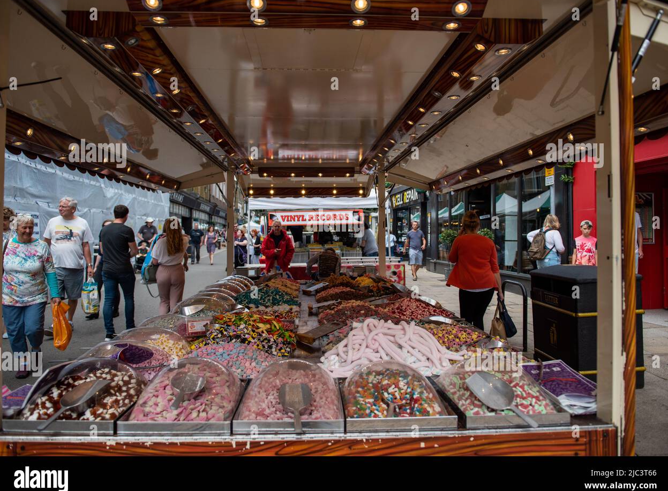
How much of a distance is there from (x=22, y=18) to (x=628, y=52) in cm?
320

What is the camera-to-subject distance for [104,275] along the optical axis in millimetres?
6021

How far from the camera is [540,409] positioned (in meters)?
1.75

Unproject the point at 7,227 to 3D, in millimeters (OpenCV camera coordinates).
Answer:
(-4208, -231, 5059)

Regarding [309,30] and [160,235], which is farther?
[160,235]

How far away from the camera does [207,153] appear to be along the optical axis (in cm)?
584

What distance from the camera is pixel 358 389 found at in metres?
1.91

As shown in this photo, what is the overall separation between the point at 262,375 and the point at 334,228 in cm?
946

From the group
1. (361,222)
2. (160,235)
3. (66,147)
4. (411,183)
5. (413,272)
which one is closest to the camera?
(66,147)

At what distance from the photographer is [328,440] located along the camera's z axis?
5.34 ft

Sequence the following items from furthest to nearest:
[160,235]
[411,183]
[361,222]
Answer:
1. [361,222]
2. [411,183]
3. [160,235]

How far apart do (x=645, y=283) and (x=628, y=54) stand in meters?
8.27

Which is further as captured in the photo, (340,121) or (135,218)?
(135,218)

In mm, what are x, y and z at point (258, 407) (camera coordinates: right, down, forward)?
(-338, 728, 1751)

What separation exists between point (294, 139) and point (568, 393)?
15.6ft

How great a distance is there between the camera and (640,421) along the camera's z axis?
3.26 meters

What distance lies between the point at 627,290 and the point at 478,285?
3488 millimetres

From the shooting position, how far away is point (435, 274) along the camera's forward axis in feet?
55.2

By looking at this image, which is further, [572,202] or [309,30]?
[572,202]

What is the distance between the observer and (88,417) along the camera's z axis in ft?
5.55

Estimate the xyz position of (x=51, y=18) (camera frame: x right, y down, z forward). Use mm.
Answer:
(-1734, -1391, 2415)

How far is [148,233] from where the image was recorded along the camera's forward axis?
11146mm
